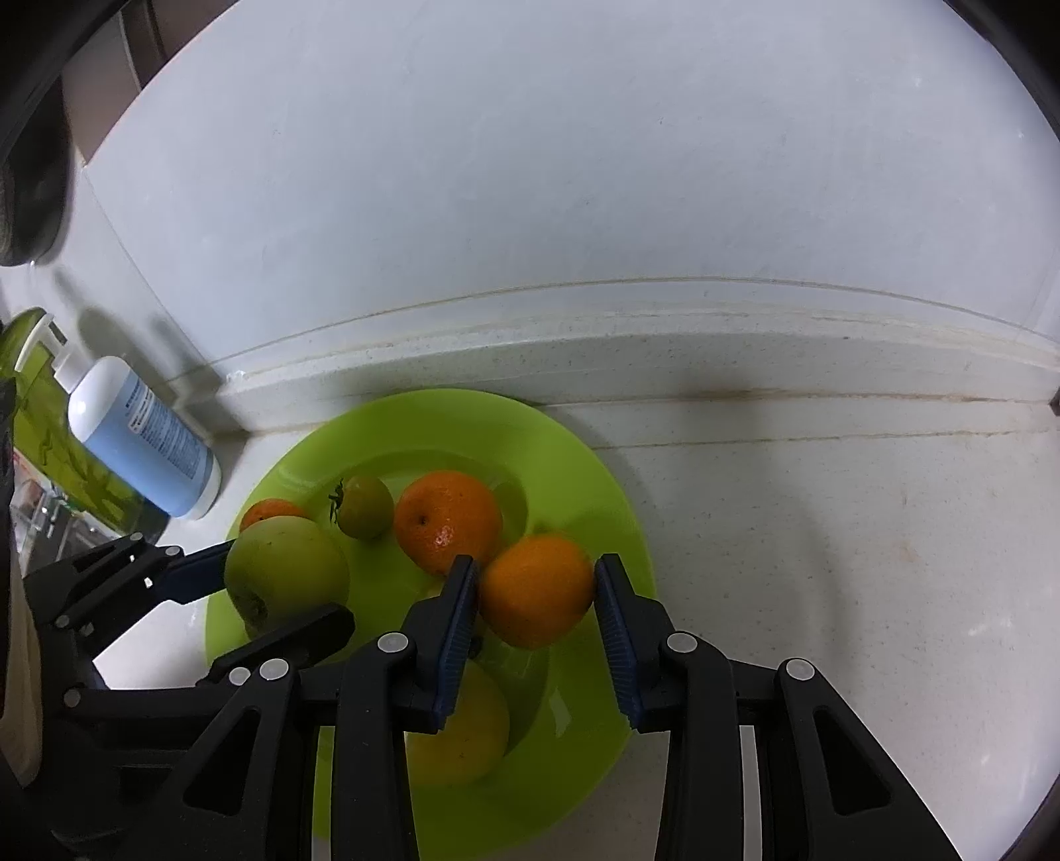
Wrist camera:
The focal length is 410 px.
From the camera's viewpoint, would 'go left of the green apple' be a good hint for finding the mandarin seen at (535, 591)?
No

Suppose the green apple and a cup placed at the exact middle of the image trade positions. Which way does the green apple travel, right or left?
Right

